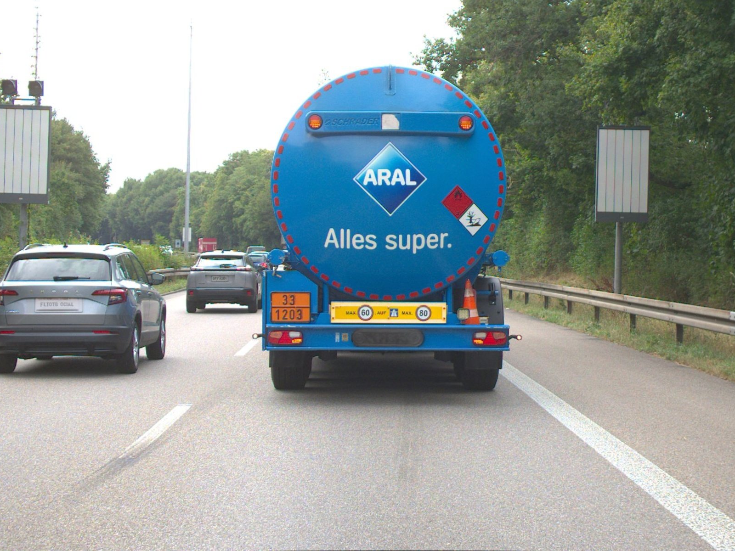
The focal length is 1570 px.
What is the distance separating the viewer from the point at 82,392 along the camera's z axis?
661 inches

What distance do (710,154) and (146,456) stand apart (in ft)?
110

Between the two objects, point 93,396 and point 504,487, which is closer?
point 504,487

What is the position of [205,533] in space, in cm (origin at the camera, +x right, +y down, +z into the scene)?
(-85, 135, 829)

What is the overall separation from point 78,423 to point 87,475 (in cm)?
338

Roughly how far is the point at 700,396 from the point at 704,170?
2645 cm

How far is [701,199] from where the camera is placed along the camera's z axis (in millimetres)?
40531

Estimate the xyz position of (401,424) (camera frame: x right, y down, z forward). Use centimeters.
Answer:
(31, 135, 1436)

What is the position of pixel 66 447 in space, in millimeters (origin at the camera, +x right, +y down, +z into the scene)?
(-2287, 1299, 12017)

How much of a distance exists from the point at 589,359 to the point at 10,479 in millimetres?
13556

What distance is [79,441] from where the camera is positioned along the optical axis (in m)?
12.4

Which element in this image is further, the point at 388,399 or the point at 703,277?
the point at 703,277

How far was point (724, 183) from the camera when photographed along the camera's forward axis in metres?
37.7

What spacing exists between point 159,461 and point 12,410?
427 centimetres

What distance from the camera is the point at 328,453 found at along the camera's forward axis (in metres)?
11.7

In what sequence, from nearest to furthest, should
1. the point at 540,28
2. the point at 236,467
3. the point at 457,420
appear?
the point at 236,467
the point at 457,420
the point at 540,28

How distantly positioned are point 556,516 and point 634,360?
45.2 feet

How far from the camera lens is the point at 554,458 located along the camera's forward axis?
11.4 metres

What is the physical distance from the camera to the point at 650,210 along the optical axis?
38416 mm

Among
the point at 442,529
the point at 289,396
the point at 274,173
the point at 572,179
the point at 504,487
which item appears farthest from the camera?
the point at 572,179

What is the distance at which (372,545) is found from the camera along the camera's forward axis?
7.99 meters

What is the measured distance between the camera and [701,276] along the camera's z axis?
3778 cm

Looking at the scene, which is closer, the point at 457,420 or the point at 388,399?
the point at 457,420
